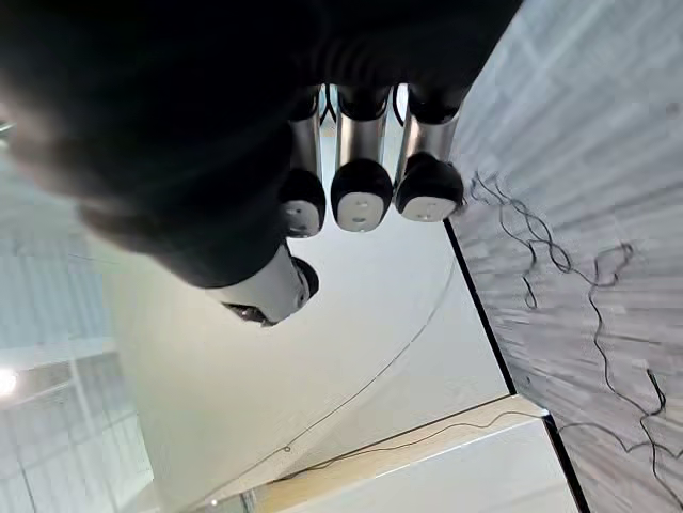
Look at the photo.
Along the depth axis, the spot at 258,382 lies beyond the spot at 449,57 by 166 centimetres.
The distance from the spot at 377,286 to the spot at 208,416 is 115 centimetres.
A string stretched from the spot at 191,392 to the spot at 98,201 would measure 199 centimetres.
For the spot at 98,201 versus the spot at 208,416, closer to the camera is the spot at 98,201.
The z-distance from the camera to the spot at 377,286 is 171 centimetres.
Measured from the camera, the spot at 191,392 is 179 centimetres away.
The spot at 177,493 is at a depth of 172 centimetres.
